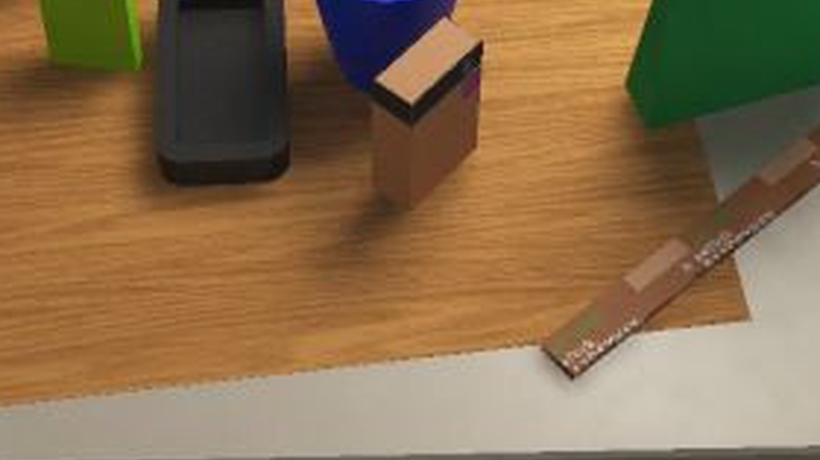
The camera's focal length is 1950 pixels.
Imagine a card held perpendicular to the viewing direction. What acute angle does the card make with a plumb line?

56 deg

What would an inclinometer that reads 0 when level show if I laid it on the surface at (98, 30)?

90 deg

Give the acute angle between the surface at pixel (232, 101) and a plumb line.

90 deg

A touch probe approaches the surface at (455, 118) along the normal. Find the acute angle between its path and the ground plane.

0 deg

